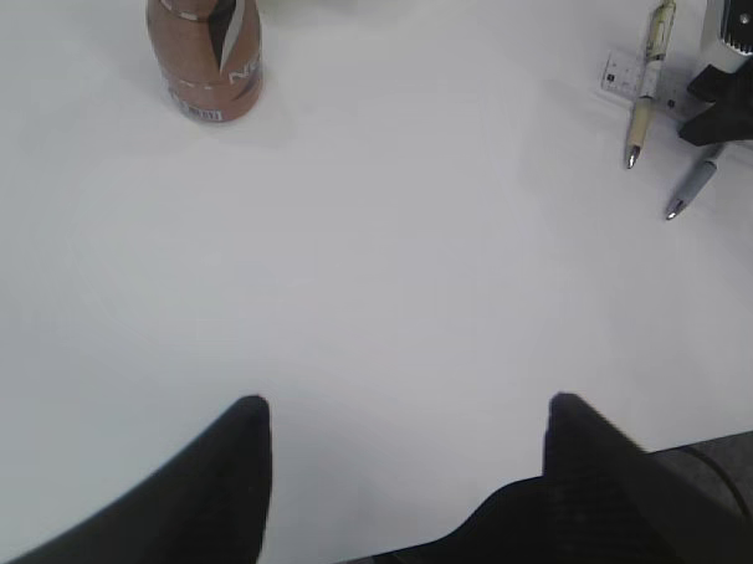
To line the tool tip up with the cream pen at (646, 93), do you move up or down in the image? up
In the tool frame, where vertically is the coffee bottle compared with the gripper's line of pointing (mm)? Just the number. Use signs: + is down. -65
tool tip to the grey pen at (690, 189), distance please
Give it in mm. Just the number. 411
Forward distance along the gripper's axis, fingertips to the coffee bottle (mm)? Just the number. 227
